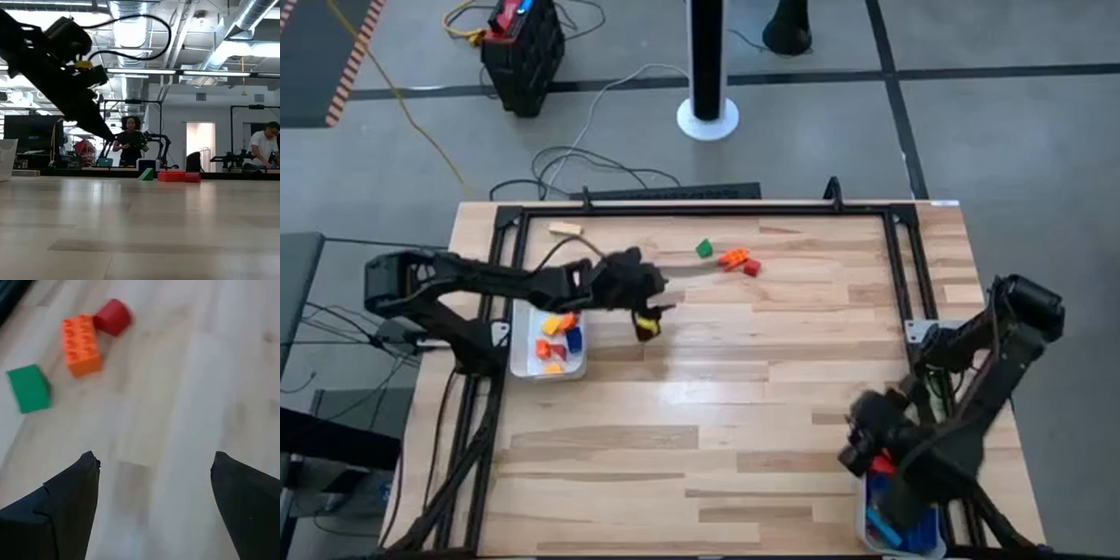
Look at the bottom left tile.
Query: Estimate the distance between the fingertips and the green block near column 28, row 388. Give it in centimeters. Reply in plain English.
Result: 16.7 cm away.
Query: The red block near column 112, row 316: how far in front of the fingers, along the direction the hand points (centimeters)? Reply in plain English.
Result: Estimated 18.4 cm.
Query: What lateral and vertical jog brings the TCP onto the line toward the red block near column 112, row 316 (centimeters)? Reply in plain English.
Result: Jog 3.0 cm to the left and 7.0 cm up.
Query: How far are the fingers' ends from the orange block near column 81, row 345 (centimeters)? Reply in plain English.
Result: It measures 17.2 cm.
